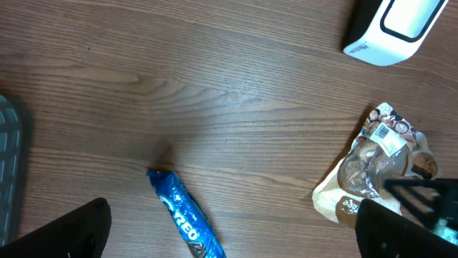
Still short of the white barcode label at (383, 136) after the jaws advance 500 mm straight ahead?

no

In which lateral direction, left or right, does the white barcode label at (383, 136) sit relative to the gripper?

right

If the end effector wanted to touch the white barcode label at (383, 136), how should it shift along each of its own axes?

right: 260 mm, then down: 110 mm, then forward: 276 mm

